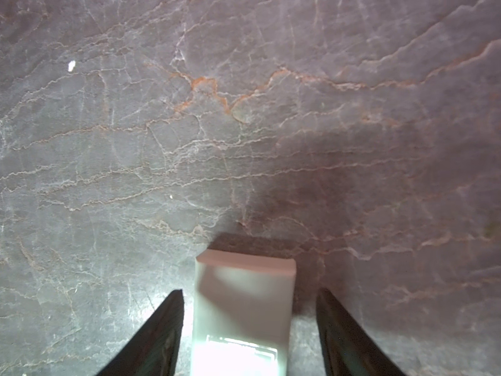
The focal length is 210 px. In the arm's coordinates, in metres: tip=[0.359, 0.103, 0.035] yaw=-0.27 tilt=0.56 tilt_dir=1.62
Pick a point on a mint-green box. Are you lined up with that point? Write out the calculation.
Mint-green box: pixel (242, 326)
Where the gripper would land: (250, 296)
Error right in the picture ~ -0.005 m
Error up in the picture ~ -0.014 m
Picture right, in the arm's axes = (cos(yaw), sin(yaw)) = (cos(-0.27), sin(-0.27)) = (0.964, -0.267)
Picture up, in the arm's axes = (-sin(yaw), cos(yaw)) = (0.267, 0.964)
Move = error right * picture right + error up * picture up = -0.005 * (0.964, -0.267) + (-0.014) * (0.267, 0.964) = (-0.009, -0.012) m
Goal = tip + move = (0.359, 0.103) + (-0.009, -0.012) = (0.350, 0.091) m
Distance to move = sqrt((-0.009)**2 + (-0.012)**2) = 0.015 m
Lined up (within 0.02 m)? 0.015 < 0.02, so yes
